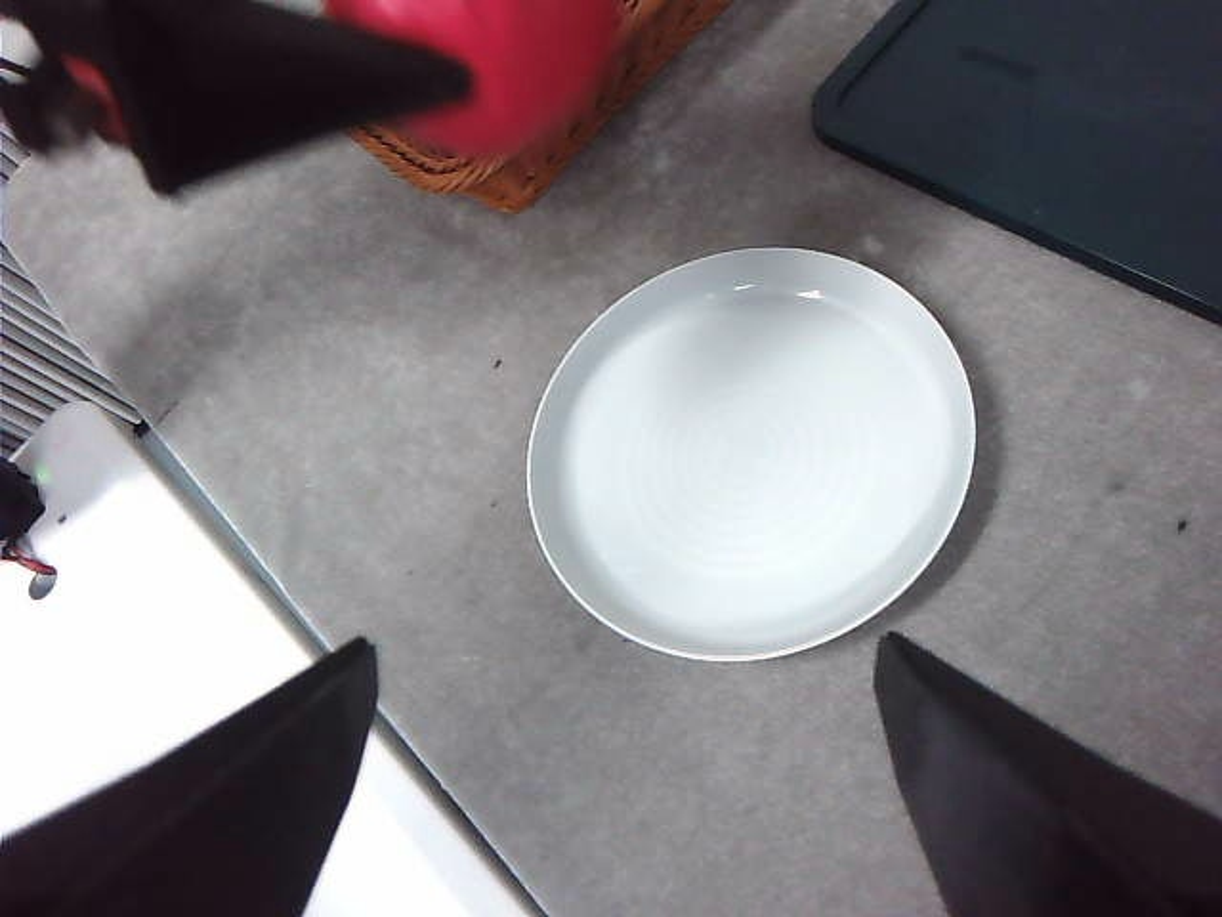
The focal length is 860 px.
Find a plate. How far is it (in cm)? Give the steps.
Location: (749, 449)
Edge pixels: (527, 454), (974, 454)
Size in the image = 974 - 527 = 447 px
Physical size ~ 18.5 cm
Distance = focal length * physical size / size in the image = 860 * 18.5 / 447 = 35.6 cm
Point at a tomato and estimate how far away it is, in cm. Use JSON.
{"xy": [501, 65], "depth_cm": 23.1}
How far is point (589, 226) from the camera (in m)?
0.453
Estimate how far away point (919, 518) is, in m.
0.327
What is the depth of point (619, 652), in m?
0.353
